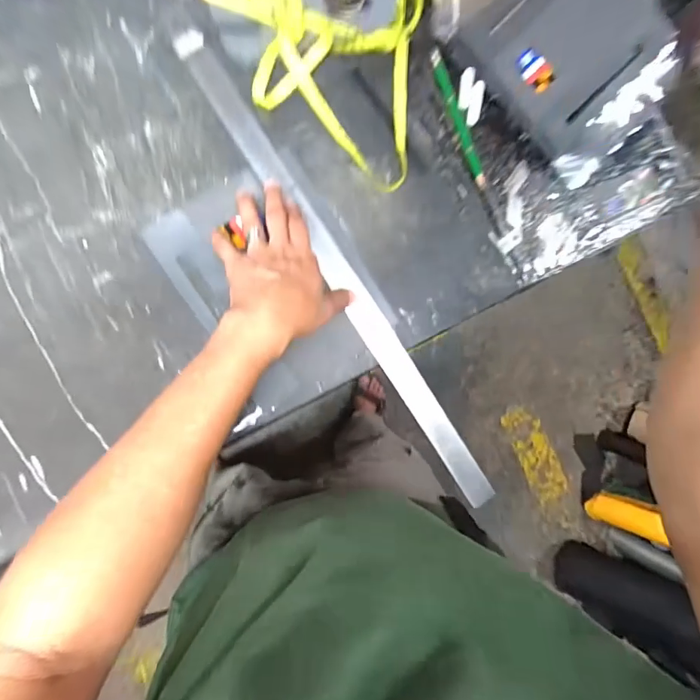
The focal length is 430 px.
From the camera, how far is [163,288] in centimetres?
43.8

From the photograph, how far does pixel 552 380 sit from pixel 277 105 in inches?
52.16

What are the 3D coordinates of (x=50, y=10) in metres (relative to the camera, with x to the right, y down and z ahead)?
(-0.293, -0.333, 0.426)

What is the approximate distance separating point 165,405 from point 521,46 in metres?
0.559

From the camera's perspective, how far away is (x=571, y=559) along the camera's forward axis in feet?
4.976

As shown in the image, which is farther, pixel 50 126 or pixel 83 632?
pixel 50 126

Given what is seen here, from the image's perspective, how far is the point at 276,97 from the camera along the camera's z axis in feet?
1.488

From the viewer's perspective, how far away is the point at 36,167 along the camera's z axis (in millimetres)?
420

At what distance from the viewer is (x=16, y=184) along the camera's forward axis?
41.7 cm

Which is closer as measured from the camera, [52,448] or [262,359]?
[262,359]

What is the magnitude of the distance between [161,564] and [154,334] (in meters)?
0.234

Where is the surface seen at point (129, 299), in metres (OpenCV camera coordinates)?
(-0.219, -0.050, 0.432)

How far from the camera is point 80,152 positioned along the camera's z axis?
1.400 ft

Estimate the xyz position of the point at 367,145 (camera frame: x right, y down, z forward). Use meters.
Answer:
(0.019, -0.224, 0.475)

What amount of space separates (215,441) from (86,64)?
16.09 inches

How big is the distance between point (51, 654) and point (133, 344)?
0.899 ft

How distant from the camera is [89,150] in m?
0.429

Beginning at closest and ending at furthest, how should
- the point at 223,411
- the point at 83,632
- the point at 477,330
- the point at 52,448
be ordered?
the point at 83,632
the point at 223,411
the point at 52,448
the point at 477,330

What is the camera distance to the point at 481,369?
1.428m

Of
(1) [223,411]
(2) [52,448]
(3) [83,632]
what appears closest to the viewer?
(3) [83,632]

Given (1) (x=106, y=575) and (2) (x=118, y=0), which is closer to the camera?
(1) (x=106, y=575)

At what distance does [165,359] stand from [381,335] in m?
0.226

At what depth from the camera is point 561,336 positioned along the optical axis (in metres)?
1.421
